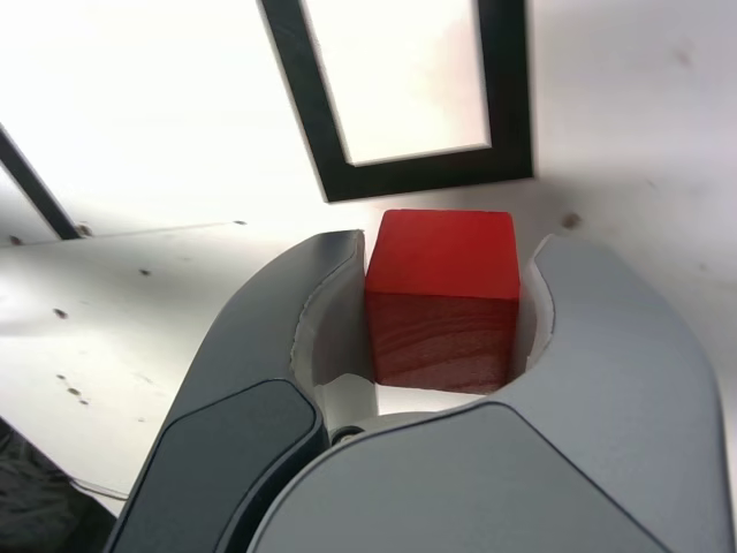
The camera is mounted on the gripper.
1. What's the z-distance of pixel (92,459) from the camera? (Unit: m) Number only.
0.518
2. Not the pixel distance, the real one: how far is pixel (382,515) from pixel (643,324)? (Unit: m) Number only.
0.053
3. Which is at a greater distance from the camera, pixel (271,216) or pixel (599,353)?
pixel (271,216)
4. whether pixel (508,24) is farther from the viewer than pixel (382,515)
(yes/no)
Yes
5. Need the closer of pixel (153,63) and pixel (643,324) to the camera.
pixel (643,324)
